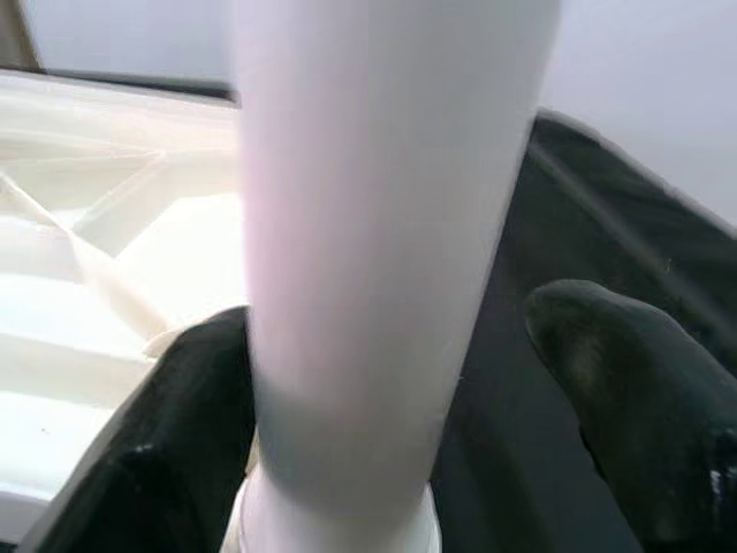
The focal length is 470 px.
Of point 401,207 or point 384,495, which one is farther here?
point 384,495

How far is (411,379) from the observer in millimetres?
71

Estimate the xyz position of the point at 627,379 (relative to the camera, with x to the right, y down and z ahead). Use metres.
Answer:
(0.037, 0.016, 0.067)

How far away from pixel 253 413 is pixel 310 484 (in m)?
0.016

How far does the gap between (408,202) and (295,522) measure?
0.208ft

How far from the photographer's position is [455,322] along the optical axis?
0.248ft

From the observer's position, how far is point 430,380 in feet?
0.246

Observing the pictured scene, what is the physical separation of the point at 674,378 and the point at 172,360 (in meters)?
0.070

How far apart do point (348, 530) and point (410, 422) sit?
0.026m

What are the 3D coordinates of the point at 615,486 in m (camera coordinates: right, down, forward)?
(0.037, 0.032, 0.070)

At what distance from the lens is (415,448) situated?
0.267ft

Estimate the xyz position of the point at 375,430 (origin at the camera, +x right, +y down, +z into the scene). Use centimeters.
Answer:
(0.1, 2.5, 7.3)

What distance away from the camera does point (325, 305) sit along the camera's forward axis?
0.061m

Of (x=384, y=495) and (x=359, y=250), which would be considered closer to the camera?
(x=359, y=250)

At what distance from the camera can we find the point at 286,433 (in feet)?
0.245

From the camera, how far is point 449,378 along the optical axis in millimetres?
84

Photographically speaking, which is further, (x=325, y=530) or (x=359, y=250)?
(x=325, y=530)

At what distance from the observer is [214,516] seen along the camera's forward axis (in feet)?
0.206

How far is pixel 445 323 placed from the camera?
0.071 metres

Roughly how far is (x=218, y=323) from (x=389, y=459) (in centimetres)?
3.6

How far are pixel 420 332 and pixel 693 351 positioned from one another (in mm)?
40
